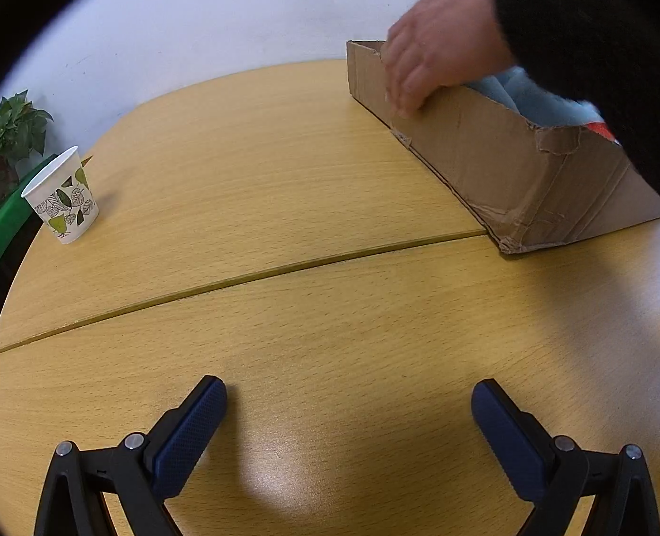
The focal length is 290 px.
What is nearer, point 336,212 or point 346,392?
point 346,392

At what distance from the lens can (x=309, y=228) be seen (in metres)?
0.177

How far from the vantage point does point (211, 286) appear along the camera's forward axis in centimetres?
15.2

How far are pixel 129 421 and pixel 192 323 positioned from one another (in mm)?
63

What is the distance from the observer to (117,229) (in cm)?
19.5

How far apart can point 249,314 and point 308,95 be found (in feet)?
1.203

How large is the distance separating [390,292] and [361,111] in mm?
270

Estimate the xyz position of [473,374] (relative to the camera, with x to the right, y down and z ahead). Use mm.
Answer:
(64, 47, 113)

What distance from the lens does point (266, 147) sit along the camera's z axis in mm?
259

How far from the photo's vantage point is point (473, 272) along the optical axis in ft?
0.494

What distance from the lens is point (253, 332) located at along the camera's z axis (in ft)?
0.437

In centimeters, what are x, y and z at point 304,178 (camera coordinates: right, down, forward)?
(-2.0, -6.8, 21.5)

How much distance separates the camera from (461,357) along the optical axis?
119mm

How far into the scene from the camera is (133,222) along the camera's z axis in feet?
0.651

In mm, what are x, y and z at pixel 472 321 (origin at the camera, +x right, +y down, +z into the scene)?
(70, 26, 131)

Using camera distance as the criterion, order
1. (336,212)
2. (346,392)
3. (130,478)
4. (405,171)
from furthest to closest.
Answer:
(405,171) > (336,212) > (346,392) > (130,478)

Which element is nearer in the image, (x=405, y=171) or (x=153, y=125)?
(x=405, y=171)

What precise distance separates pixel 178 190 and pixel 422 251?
0.200 m

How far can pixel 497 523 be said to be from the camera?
6.7 centimetres

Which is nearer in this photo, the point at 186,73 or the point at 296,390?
the point at 296,390

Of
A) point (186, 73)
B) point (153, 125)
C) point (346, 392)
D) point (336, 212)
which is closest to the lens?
point (346, 392)

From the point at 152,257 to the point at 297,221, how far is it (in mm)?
101

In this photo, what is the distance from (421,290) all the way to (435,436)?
74 millimetres
